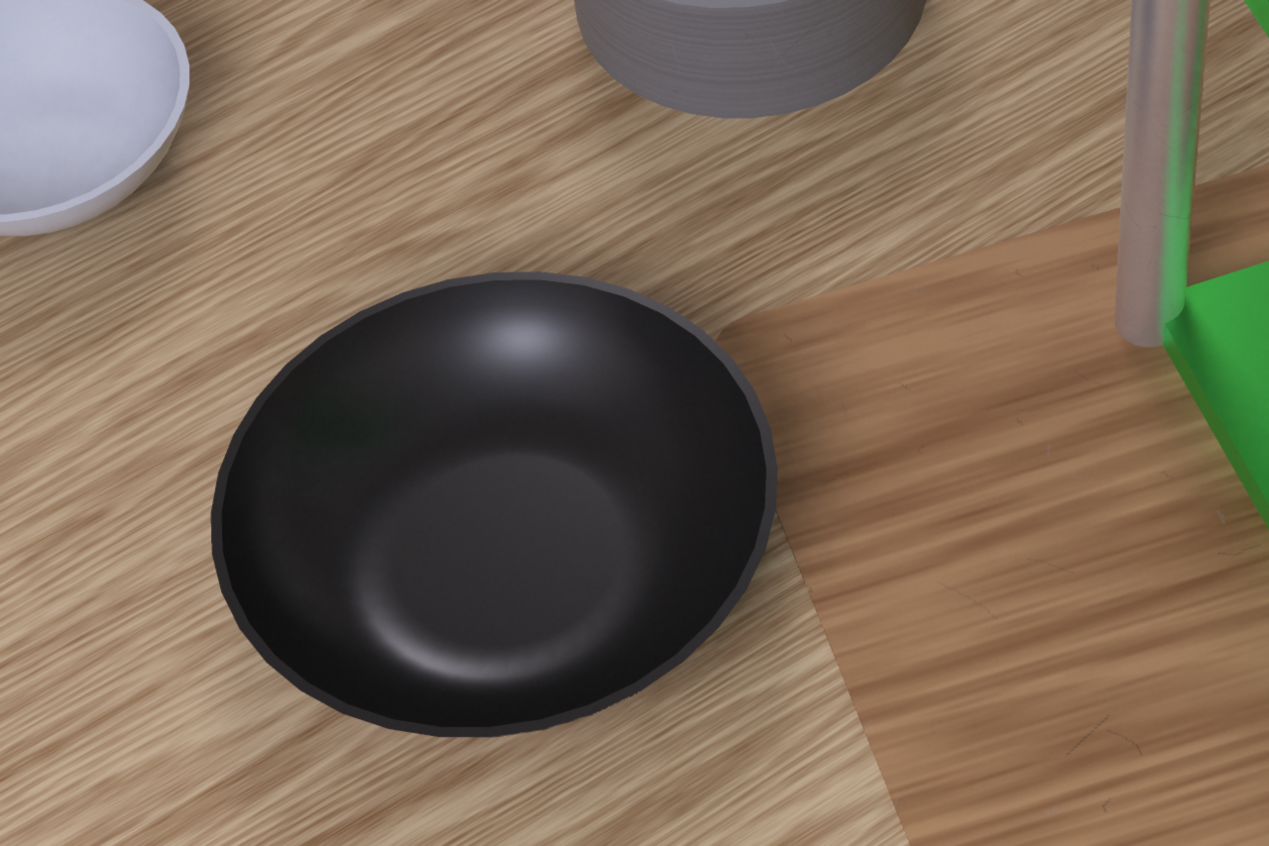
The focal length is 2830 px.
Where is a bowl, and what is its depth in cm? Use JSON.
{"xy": [494, 504], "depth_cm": 79.5}
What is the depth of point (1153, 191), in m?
0.756
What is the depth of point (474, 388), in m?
0.814
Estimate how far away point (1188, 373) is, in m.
0.794
